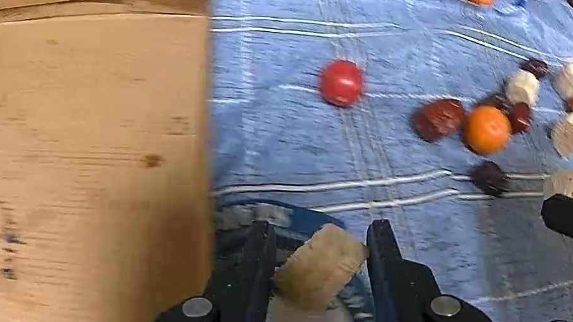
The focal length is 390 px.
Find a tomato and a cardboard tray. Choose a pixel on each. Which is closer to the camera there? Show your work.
Tomato: at (339, 79), depth ≈ 24.8 cm
Cardboard tray: at (46, 188), depth ≈ 17.7 cm
Compare the depths: 17.7 < 24.8
Closer to the camera: cardboard tray
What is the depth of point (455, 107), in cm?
25.7
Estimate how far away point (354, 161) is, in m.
0.240
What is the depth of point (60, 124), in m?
0.203
